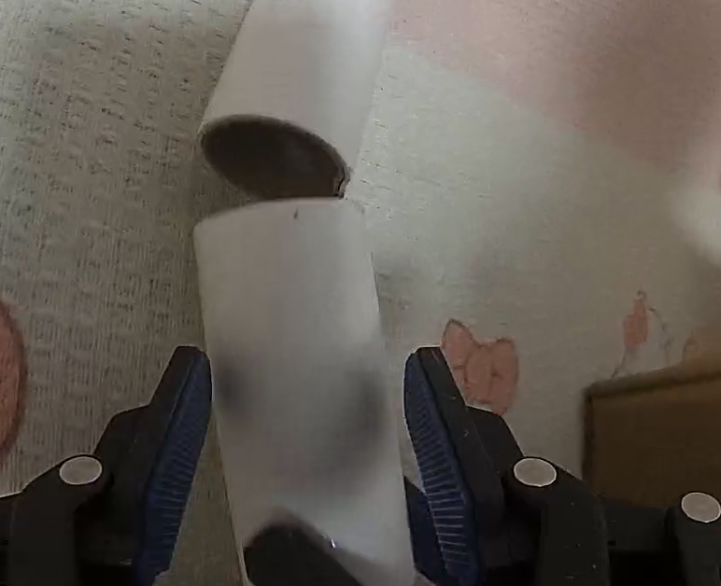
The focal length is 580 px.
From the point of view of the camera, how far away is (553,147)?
0.32 meters

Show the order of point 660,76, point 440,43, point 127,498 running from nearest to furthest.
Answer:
point 127,498
point 440,43
point 660,76

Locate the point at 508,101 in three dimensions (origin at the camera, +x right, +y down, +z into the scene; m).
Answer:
(0.081, -0.101, 0.292)

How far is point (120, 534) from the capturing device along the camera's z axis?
70mm

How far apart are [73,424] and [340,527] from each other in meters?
0.07

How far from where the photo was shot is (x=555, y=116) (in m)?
0.33

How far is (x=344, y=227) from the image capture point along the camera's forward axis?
125 mm

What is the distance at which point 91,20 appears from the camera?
5.48 inches

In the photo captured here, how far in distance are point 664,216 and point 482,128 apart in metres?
0.26

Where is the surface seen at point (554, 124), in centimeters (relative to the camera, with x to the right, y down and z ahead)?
(11.9, -9.9, 32.5)

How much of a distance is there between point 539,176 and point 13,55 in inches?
10.23

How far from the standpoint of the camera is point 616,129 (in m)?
0.38

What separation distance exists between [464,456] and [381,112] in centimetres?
16.2

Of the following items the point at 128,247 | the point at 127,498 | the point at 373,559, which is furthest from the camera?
the point at 128,247

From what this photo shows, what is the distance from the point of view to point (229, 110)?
0.14m

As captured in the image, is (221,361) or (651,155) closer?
(221,361)

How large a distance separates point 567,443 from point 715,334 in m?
0.32

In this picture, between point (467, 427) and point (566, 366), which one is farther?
point (566, 366)

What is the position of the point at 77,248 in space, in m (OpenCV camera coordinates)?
(-0.071, -0.010, 0.132)

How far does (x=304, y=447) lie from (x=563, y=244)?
231mm

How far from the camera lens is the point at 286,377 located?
12.1 centimetres

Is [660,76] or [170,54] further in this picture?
[660,76]

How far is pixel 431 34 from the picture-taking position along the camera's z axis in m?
0.25
